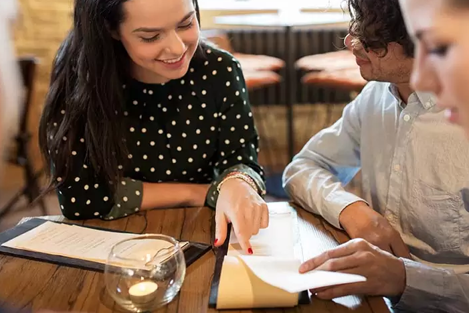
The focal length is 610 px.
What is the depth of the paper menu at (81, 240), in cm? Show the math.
Endpoints: (2, 244), (143, 235)
Real size ≈ 28.6 cm
Apparent size = √((143 - 2)² + (244 - 235)²) = 141 px
Depth = focal length · real size / apparent size = 610 · 28.6 / 141 = 123.7 cm
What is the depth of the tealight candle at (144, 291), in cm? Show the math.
Endpoints: (128, 290), (157, 290)
Real size ≈ 4.7 cm
Apparent size = 157 - 128 = 29 px
Depth = focal length · real size / apparent size = 610 · 4.7 / 29 = 98.9 cm
